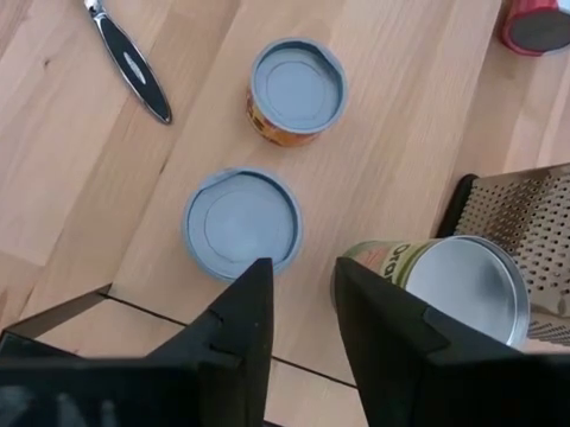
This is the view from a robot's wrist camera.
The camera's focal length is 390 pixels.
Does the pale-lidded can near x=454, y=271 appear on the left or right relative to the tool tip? Should be right.
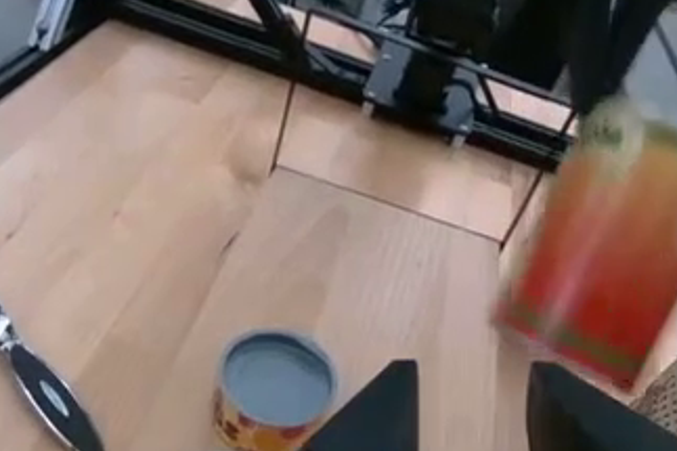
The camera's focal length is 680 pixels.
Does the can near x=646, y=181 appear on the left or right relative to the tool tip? Should be right.
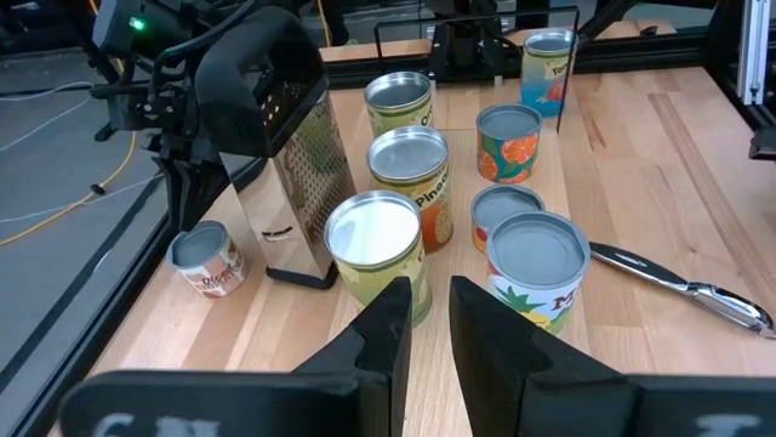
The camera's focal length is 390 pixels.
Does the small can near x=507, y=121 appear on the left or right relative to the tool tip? Should be right.
